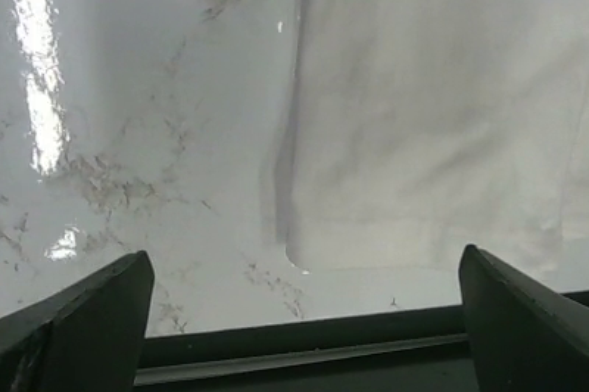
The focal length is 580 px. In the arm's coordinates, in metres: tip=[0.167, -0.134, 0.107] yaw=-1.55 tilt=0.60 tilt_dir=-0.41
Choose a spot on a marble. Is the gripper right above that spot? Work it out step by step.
Marble: at (62, 15)
Spot straight below the gripper: (238, 160)
Gap right in the picture: about -0.062 m
Gap up in the picture: about 0.060 m
Picture right, in the arm's axes = (cos(yaw), sin(yaw)) = (cos(-1.55), sin(-1.55)) = (0.021, -1.000)
Picture up, in the arm's axes = (-sin(yaw), cos(yaw)) = (1.000, 0.021)
Move = gap right * picture right + gap up * picture up = -0.062 * (0.021, -1.000) + 0.060 * (1.000, 0.021) = (0.059, 0.063) m
Target = tip + move = (0.167, -0.134) + (0.059, 0.063) = (0.226, -0.071) m
Distance to move = sqrt(0.059^2 + 0.063^2) = 0.086 m
Lined up (within 0.02 m)? 0.086 >= 0.02, so no
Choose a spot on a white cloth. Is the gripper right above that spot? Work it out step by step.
White cloth: at (533, 58)
Spot straight below the gripper: (238, 160)
Gap right in the picture: about 0.136 m
Gap up in the picture: about 0.038 m
Picture right, in the arm's axes = (cos(yaw), sin(yaw)) = (cos(-1.55), sin(-1.55)) = (0.021, -1.000)
Picture up, in the arm's axes = (-sin(yaw), cos(yaw)) = (1.000, 0.021)
Move = gap right * picture right + gap up * picture up = 0.136 * (0.021, -1.000) + 0.038 * (1.000, 0.021) = (0.041, -0.135) m
Target = tip + move = (0.167, -0.134) + (0.041, -0.135) = (0.208, -0.269) m
Distance to move = sqrt(0.041^2 + (-0.135)^2) = 0.141 m
Lined up (within 0.02 m)? 0.141 >= 0.02, so no
